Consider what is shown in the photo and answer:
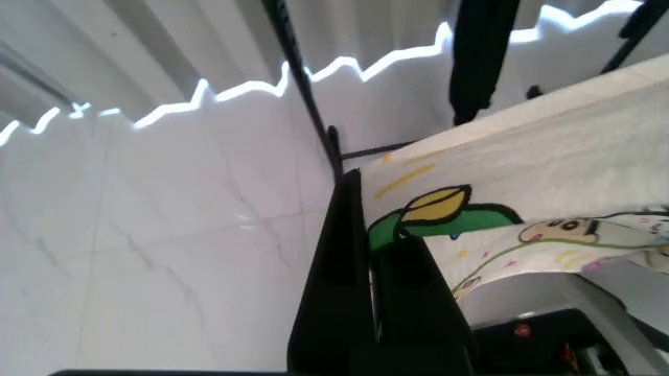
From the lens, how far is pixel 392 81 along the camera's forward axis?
1.283 meters

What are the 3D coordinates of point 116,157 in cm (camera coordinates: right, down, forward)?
(-85.1, -12.8, 134.1)

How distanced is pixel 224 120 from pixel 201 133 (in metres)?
0.102

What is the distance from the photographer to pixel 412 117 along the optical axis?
4.049 ft

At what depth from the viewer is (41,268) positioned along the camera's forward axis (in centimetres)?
122.2

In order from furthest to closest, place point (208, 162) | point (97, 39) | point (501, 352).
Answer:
point (208, 162) → point (97, 39) → point (501, 352)

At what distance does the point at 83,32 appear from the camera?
1011 mm

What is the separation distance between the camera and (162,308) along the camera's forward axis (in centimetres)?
111.6

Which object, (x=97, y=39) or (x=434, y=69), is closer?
(x=97, y=39)

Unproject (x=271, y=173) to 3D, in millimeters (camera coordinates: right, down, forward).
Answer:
(-215, -56, 1236)

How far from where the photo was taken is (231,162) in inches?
50.05

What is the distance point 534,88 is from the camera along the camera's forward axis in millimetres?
1195

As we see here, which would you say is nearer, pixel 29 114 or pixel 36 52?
pixel 36 52

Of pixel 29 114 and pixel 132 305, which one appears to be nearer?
pixel 132 305

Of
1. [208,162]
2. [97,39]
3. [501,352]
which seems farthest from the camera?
[208,162]

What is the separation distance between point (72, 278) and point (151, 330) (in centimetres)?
37.3

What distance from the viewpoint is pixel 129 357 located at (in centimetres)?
107.7

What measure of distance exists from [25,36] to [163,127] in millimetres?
474

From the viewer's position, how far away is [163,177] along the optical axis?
4.225 feet

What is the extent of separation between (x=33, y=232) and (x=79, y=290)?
1.106ft

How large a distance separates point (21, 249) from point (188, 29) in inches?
40.80

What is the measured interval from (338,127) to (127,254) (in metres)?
0.881

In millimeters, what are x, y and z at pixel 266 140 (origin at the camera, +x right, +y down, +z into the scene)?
(-243, -184, 1279)
